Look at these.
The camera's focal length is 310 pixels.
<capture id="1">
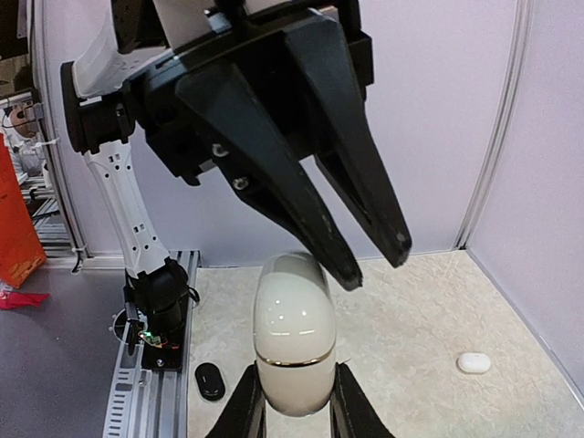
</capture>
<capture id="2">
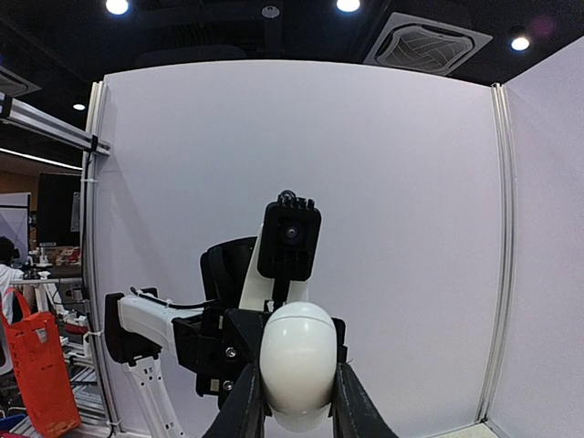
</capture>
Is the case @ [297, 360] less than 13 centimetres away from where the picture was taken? Yep
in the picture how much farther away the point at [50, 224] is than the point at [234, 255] About 38.6 centimetres
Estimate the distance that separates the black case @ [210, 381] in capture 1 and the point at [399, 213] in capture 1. About 44.0 centimetres
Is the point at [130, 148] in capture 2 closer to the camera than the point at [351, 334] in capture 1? Nope
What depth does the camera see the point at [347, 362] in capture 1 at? About 48.1 centimetres
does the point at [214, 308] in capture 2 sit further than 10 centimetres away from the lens Yep
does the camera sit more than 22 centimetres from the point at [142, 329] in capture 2 Yep
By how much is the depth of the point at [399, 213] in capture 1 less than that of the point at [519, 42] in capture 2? 187.8 centimetres
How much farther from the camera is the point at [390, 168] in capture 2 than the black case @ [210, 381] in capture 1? 25.5 centimetres
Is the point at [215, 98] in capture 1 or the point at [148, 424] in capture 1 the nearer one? The point at [215, 98] in capture 1
